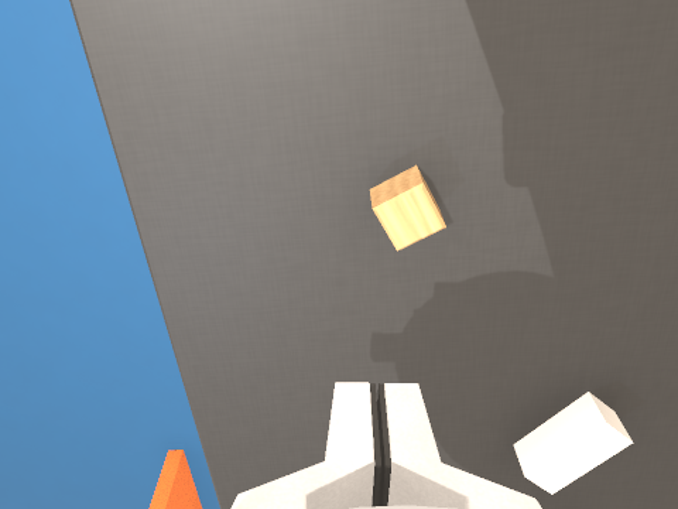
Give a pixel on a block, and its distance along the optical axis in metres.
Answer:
[571,443], 0.316 metres

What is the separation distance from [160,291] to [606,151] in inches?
9.20

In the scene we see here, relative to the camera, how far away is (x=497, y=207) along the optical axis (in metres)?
0.268

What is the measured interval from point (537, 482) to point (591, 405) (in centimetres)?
5.8

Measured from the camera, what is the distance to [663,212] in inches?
10.64

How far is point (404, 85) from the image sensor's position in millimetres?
240

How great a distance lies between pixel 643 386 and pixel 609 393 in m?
0.020

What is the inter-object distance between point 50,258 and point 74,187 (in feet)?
0.567

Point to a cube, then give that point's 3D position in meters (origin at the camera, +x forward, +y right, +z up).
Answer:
(406, 208), at (0.241, 0.030, 0.020)

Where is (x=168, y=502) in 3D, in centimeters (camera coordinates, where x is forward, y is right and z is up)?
(122.6, -38.4, -55.9)

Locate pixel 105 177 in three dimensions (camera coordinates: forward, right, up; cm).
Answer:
(100.0, -43.1, 14.2)

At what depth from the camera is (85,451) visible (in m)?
1.354

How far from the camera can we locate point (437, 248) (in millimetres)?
279

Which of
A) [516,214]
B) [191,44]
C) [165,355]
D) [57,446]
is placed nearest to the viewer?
[191,44]

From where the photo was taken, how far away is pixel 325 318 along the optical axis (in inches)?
11.85

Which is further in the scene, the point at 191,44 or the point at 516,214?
the point at 516,214

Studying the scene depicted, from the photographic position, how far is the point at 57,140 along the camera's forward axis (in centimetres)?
96.5

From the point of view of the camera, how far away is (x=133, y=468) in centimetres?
138.5
